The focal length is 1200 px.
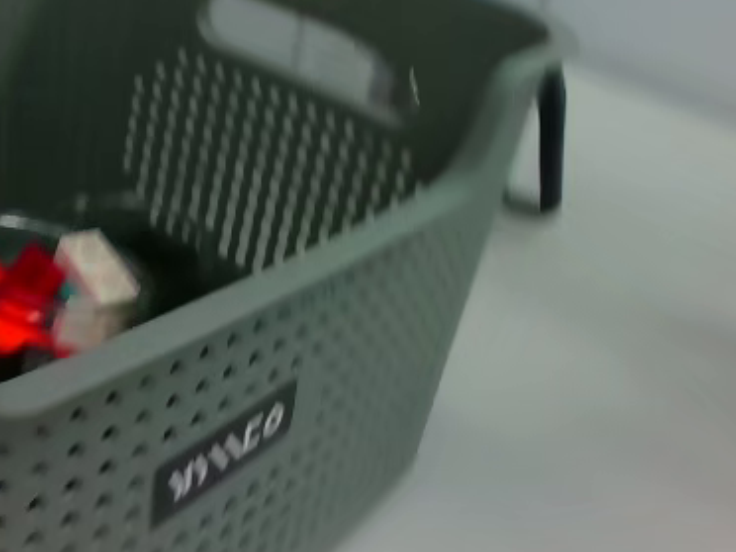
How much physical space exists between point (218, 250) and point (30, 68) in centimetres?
11.9

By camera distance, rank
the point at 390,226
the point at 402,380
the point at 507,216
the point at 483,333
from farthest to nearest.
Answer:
the point at 507,216
the point at 483,333
the point at 402,380
the point at 390,226

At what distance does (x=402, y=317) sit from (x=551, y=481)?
6.21 inches

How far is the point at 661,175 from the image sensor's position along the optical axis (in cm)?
85.1

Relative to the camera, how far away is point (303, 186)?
0.52 metres

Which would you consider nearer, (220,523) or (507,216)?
(220,523)

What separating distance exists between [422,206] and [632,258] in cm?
39.6

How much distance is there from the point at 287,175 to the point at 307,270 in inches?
8.58

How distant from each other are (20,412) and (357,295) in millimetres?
134

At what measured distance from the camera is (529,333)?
2.039 feet

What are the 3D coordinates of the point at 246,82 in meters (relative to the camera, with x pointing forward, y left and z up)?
(0.519, 0.053, 0.085)

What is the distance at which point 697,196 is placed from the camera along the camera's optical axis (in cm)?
83.1

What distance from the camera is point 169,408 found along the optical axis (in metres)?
0.29

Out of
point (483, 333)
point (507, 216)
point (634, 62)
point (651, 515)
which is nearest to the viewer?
point (651, 515)

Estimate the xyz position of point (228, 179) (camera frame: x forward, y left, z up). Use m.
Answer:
(0.537, 0.063, 0.044)

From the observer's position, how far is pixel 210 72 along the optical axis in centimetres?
52.6

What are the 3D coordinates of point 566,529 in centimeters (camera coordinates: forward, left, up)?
(49.3, -7.8, -10.0)

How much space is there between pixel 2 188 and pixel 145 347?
1.045ft

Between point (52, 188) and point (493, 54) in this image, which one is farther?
point (52, 188)

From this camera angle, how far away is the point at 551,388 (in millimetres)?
579

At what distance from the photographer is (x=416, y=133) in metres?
0.47

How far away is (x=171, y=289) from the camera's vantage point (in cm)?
55.0

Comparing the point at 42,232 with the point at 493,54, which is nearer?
the point at 493,54
